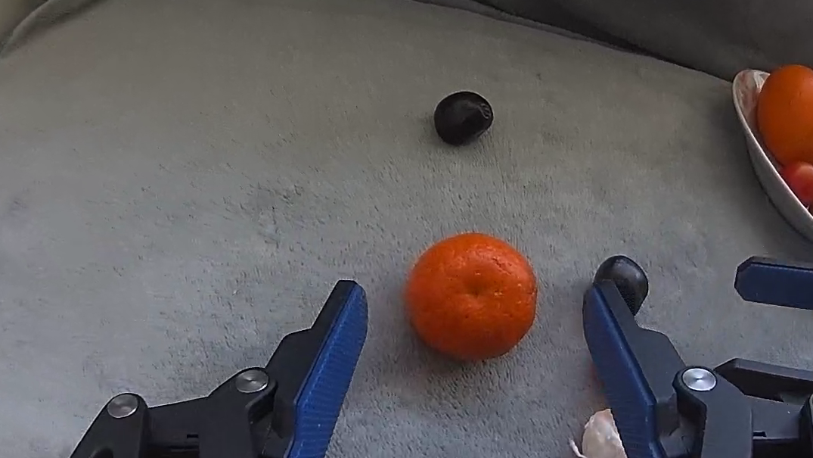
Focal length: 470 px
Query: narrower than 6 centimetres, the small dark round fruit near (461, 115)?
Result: yes
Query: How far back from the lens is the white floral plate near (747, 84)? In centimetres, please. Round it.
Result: 30 centimetres.
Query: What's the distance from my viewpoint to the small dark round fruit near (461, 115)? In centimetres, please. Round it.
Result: The depth is 19 centimetres.
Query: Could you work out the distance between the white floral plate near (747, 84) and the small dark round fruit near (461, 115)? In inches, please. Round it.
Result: 9 inches or so.
